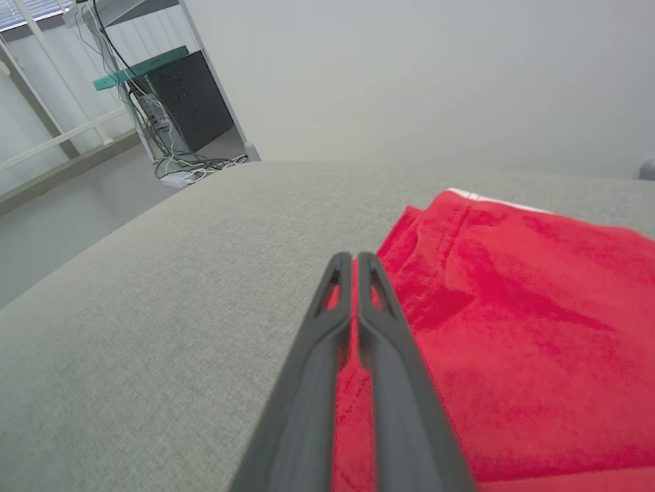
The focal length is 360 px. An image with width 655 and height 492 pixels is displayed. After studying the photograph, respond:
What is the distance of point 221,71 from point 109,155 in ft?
6.944

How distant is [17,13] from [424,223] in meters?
3.136

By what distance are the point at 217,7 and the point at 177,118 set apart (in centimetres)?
127.9

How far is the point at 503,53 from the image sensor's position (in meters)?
0.493

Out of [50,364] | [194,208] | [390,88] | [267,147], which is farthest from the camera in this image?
[267,147]

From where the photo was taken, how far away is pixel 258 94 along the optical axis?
92.2 centimetres

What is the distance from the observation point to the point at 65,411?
0.817 feet

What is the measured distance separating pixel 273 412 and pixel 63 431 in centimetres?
25.1

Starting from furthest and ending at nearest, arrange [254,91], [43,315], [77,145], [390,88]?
[77,145], [254,91], [390,88], [43,315]

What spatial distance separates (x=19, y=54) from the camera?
7.496 ft

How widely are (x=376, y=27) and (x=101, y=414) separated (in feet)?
2.114

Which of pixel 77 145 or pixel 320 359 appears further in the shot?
pixel 77 145

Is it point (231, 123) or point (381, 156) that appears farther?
point (231, 123)

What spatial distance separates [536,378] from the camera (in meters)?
0.111

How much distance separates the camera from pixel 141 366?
0.830ft

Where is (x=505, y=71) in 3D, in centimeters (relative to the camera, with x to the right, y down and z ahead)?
(26.2, -25.8, 50.6)

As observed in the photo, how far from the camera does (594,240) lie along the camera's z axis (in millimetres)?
141

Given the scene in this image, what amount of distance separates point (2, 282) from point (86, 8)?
1.617 metres

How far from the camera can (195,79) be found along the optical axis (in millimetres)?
2020

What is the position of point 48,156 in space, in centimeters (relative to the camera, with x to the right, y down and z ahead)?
(-186.3, -60.4, 251.3)

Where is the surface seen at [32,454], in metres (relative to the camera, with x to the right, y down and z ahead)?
(-0.182, 0.129, 0.231)

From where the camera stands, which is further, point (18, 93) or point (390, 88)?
point (18, 93)

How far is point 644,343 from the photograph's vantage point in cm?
10.7
